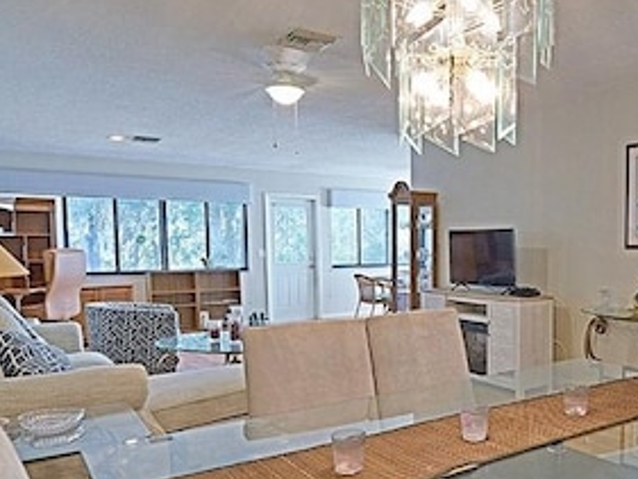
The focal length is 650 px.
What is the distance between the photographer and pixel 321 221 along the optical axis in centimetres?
958

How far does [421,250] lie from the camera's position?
614cm

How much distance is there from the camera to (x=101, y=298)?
27.7 feet

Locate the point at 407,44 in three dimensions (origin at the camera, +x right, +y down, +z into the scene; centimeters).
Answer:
(30, -62, 212)

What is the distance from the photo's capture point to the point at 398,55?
2.19 m

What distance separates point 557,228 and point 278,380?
3305mm

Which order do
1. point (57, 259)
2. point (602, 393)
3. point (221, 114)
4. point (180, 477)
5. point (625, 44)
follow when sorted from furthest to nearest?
point (57, 259), point (221, 114), point (625, 44), point (602, 393), point (180, 477)

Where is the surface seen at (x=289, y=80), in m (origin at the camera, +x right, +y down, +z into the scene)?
(-0.14, -0.97, 4.30)

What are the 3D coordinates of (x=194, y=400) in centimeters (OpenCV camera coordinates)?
(-57, 79, 333)

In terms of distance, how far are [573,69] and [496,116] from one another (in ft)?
7.22

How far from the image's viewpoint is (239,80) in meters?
4.65

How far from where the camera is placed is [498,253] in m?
5.20

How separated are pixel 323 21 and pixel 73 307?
511cm

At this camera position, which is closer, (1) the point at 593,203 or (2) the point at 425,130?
(2) the point at 425,130

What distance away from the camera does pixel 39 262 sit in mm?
8291

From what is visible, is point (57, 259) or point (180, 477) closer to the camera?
point (180, 477)

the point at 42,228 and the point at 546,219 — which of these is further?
the point at 42,228

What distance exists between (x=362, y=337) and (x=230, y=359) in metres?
3.43

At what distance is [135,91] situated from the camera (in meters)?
5.08

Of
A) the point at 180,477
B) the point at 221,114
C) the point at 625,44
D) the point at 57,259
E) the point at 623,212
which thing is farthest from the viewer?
the point at 57,259

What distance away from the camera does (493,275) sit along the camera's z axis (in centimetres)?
524

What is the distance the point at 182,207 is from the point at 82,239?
1181 mm

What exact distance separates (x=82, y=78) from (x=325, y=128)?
2.15 metres
